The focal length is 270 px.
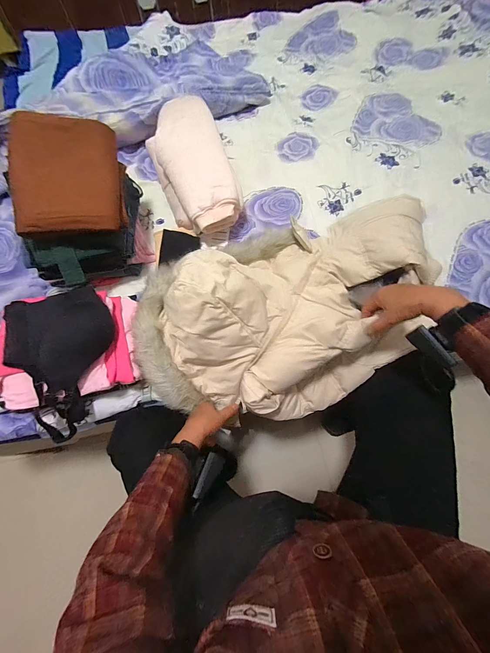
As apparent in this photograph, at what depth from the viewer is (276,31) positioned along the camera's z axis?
3.702 feet

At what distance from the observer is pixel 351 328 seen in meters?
0.476

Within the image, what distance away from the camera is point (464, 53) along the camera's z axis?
3.149ft

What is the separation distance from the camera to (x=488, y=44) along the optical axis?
942 mm

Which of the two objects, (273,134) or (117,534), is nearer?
(117,534)

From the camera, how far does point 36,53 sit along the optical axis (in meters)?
1.209

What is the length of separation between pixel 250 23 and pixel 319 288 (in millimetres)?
1389

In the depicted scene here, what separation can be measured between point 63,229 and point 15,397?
317mm

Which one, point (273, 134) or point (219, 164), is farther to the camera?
point (273, 134)

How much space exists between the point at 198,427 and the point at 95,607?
0.232m

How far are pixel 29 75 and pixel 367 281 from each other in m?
1.592

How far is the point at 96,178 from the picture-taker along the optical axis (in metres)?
0.516

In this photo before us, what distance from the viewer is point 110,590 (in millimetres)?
250

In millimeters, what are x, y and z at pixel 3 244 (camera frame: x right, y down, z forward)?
(-581, -196, 646)

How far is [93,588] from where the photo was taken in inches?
9.92

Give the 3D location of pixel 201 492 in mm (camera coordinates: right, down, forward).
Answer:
(-65, 251, 406)

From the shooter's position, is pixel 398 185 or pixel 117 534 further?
pixel 398 185

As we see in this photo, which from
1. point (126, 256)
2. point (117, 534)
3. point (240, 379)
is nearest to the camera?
point (117, 534)

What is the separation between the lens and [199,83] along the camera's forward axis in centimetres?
80.3

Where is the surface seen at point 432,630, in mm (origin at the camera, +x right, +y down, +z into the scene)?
(121, 196, 173)

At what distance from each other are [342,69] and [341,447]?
1380 mm

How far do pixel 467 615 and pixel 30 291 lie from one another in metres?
0.842

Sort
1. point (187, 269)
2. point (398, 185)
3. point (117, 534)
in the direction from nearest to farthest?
point (117, 534)
point (187, 269)
point (398, 185)
